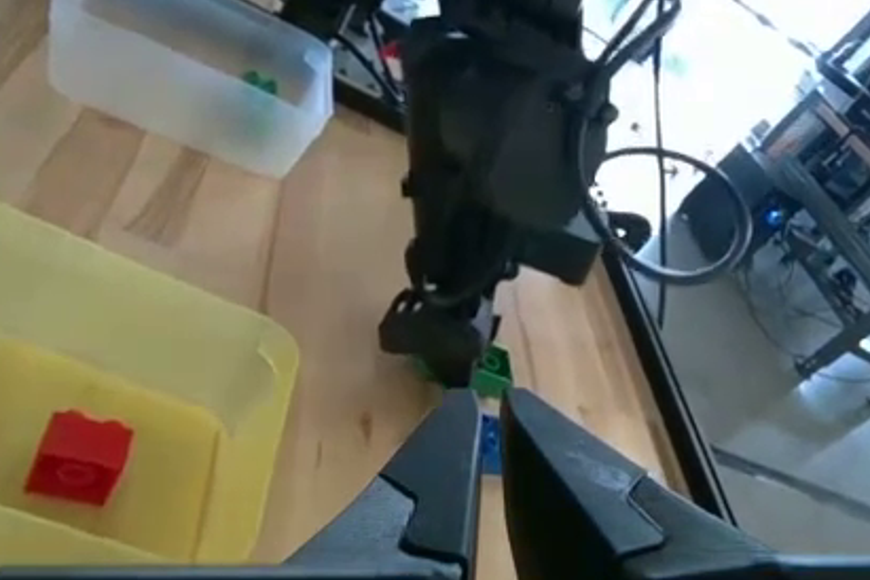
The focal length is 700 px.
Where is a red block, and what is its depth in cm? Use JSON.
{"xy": [83, 447], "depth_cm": 27.1}
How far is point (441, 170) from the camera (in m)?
0.360
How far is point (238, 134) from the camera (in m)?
0.480
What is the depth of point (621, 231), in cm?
76.5
